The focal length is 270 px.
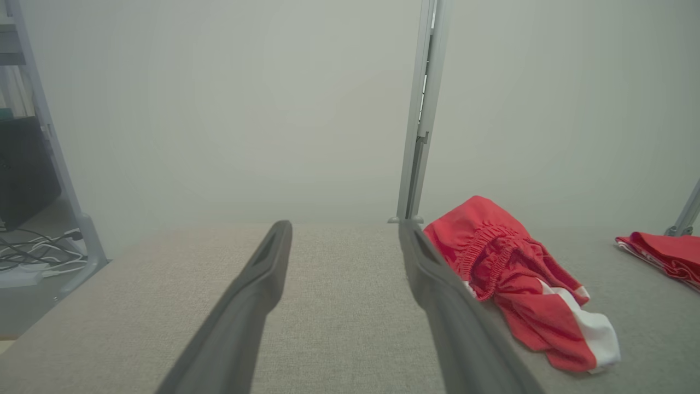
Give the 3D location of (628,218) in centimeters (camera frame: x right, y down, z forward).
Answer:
(95.2, 3.5, 87.8)

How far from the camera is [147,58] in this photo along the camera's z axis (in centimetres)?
63.1

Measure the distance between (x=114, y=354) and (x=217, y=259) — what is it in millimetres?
156

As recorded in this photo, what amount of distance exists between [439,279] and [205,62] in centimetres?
78.4

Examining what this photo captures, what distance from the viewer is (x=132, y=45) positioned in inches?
24.30

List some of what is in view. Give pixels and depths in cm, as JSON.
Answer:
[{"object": "rack", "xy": [56, 146], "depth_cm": 69.3}]

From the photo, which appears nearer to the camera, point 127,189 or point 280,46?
point 280,46

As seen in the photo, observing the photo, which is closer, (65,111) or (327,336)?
(327,336)

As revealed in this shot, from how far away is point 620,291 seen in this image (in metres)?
0.33

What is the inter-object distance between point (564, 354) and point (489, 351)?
0.26 meters

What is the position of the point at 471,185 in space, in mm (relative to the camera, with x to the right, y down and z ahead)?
(369, -71, 820)

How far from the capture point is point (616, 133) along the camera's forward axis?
764mm

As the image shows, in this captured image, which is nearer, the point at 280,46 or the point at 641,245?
the point at 641,245

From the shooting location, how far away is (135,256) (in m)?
0.39

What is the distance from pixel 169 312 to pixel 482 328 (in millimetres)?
321

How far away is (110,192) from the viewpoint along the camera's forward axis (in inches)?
29.84

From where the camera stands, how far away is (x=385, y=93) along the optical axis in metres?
0.70

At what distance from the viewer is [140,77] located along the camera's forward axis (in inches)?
25.44
